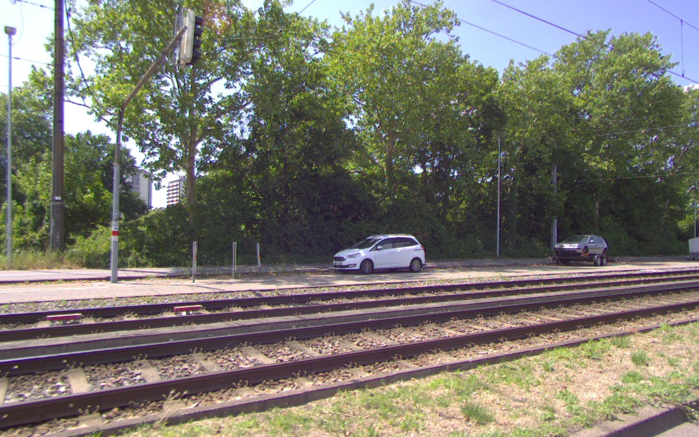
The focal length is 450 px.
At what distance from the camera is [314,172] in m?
27.2

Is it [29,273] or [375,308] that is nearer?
[375,308]

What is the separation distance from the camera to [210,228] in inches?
827

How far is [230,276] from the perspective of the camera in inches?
599

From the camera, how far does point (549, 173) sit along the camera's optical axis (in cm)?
3897

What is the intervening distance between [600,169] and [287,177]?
28.9 metres

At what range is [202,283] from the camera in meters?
12.5

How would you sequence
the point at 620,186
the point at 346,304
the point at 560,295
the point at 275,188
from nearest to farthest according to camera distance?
the point at 346,304 → the point at 560,295 → the point at 275,188 → the point at 620,186

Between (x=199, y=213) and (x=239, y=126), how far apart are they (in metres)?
5.24

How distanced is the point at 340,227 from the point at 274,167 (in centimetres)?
538

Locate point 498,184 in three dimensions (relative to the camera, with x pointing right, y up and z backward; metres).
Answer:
(12.47, 2.70, -39.31)

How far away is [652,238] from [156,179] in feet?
155

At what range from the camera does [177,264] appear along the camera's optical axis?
60.2ft

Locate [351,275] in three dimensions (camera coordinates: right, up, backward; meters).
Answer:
(0.05, -1.89, -15.56)

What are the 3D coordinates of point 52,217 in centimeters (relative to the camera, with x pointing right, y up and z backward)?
(-1221, 5, -1794)

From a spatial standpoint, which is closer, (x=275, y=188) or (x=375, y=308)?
(x=375, y=308)

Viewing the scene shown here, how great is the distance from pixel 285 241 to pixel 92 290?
1417cm

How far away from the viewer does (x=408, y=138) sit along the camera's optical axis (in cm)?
3016

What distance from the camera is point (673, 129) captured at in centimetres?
4953

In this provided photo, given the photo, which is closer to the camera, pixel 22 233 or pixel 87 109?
pixel 87 109

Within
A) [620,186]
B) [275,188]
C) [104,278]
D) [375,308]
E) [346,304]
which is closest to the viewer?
[375,308]

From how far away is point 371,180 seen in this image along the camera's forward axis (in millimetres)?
27482

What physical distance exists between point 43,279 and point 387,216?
740 inches
